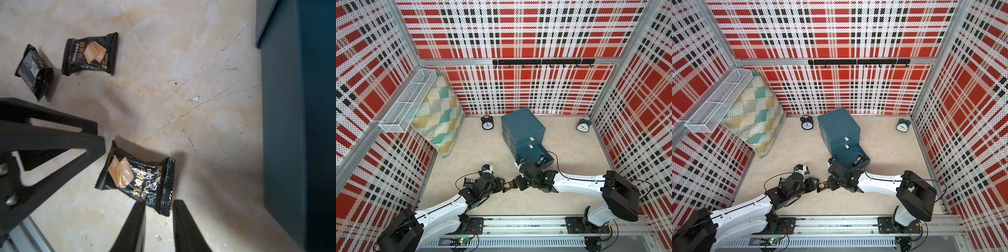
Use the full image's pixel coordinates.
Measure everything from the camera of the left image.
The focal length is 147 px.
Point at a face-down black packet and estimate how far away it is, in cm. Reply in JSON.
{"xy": [33, 69], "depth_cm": 21.7}
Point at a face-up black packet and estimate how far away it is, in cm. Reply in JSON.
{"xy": [90, 54], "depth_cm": 19.0}
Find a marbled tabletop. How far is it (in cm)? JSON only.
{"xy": [172, 91], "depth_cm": 16.9}
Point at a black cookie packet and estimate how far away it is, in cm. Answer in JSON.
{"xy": [139, 179], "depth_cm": 14.7}
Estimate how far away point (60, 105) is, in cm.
22.0
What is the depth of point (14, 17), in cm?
28.8
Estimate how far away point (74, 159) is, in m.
0.122
